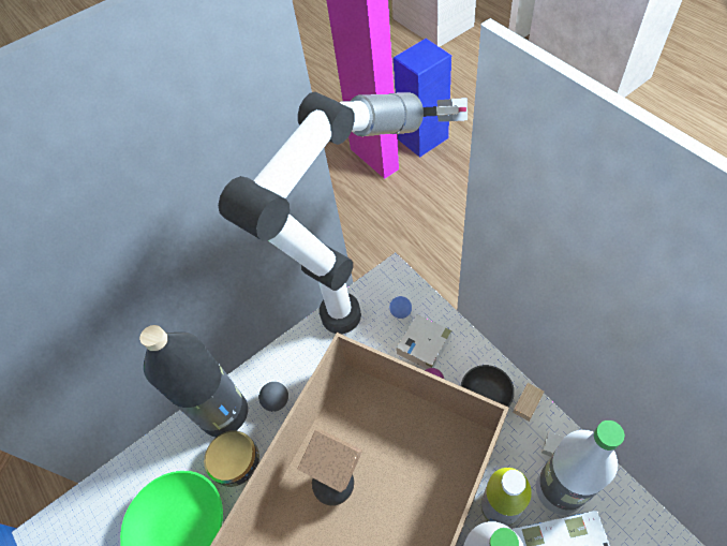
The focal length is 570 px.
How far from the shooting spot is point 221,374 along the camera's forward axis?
2.914 feet

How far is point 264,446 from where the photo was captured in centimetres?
97.9

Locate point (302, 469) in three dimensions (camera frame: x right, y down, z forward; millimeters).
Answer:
(-89, 290, 846)

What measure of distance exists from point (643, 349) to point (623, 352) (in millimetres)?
63

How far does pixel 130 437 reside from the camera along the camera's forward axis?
1.418m

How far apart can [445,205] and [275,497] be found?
1.424 meters

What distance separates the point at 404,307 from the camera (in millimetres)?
1051

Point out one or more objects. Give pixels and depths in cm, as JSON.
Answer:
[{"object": "box", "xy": [329, 460], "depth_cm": 84.2}, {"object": "bottle", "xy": [505, 496], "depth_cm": 75.8}]

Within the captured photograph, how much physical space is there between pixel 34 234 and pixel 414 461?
697 millimetres

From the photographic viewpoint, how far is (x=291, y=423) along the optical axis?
88.9 centimetres

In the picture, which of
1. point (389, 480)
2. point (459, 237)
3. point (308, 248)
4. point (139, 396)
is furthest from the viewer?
point (459, 237)

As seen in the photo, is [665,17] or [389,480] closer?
[389,480]

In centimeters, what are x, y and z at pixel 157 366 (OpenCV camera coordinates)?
(-27.9, 12.6, 78.1)

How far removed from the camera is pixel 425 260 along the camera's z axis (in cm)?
200.6

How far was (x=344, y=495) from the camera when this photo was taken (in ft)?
2.868

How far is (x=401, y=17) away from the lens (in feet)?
8.906

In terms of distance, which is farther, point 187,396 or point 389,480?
point 389,480

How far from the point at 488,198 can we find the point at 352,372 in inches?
18.01
